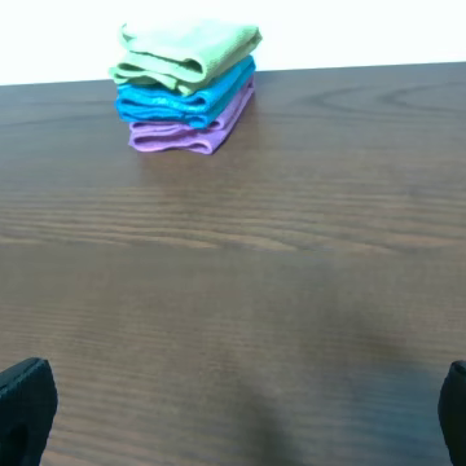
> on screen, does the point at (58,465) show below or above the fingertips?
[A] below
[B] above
A
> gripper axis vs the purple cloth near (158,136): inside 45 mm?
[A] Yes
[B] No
B
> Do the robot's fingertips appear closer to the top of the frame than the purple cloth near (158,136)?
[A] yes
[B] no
B
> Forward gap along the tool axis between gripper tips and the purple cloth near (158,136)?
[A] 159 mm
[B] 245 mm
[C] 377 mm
C
